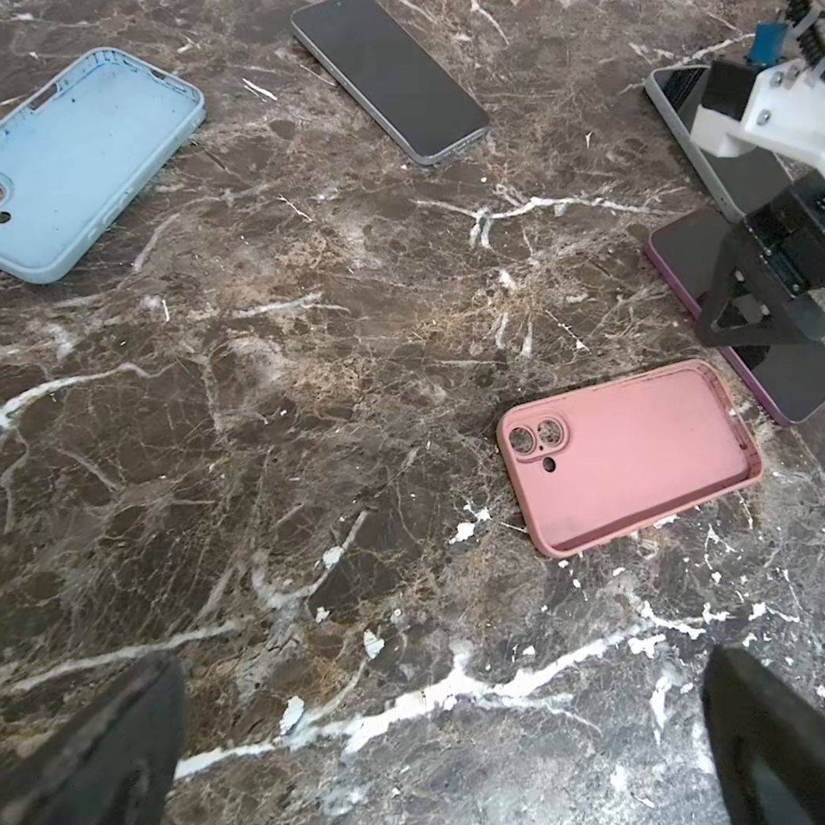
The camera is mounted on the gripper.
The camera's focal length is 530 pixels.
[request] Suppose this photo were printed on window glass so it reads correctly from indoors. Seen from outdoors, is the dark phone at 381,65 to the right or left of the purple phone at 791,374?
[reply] right
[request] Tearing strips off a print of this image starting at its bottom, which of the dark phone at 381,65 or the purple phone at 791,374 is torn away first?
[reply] the purple phone
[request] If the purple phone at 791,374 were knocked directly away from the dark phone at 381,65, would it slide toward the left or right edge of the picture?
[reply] right
